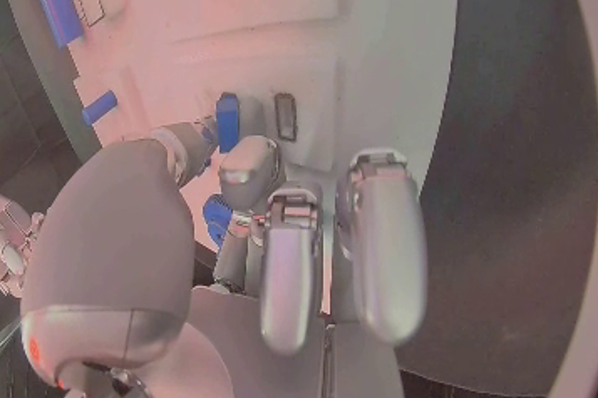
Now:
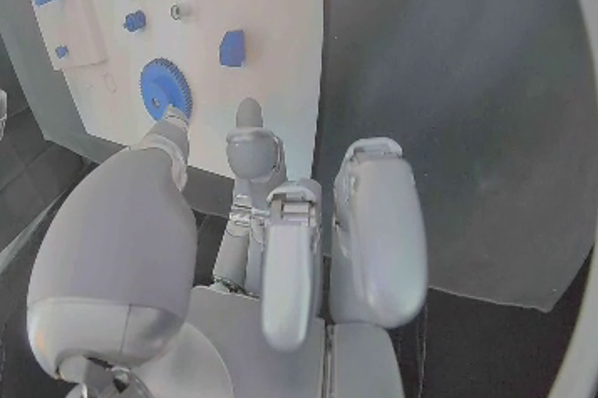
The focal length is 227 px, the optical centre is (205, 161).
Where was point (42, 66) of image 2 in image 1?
[89, 133]
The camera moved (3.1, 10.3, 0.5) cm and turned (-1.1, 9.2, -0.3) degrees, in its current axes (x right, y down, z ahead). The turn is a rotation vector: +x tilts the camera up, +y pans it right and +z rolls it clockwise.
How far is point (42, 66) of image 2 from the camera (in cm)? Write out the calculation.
Match in image 1: (89, 133)
Lens distortion: too large to triangulate
Depth by eye ≈ 38.3 cm
